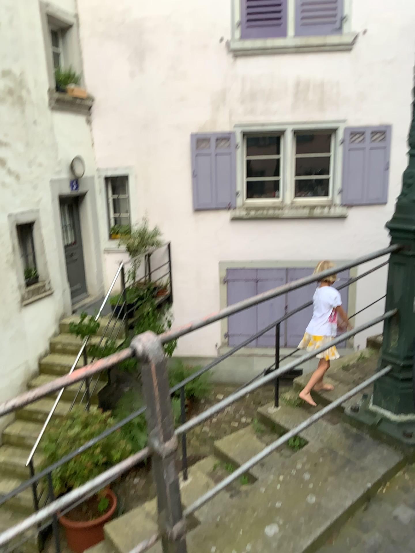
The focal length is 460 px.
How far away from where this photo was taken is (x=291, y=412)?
4.29 meters

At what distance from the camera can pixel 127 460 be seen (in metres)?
1.51

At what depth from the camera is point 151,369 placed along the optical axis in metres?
1.27

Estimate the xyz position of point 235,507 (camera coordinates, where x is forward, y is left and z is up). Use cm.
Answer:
(195, -12, -99)

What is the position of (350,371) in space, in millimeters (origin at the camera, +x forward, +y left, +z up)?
(4590, -1419, -968)

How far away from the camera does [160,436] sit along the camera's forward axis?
1.34m

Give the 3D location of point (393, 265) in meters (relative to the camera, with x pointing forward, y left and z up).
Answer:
(2.13, -0.86, 0.04)

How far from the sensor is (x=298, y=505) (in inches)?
75.4

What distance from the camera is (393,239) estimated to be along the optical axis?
211cm

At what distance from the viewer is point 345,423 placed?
2.40 meters

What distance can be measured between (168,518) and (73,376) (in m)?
0.57

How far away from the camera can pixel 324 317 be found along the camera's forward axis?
414cm

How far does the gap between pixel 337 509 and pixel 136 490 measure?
8.08ft

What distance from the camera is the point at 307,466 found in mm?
2133

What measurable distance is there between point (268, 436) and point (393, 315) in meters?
2.26
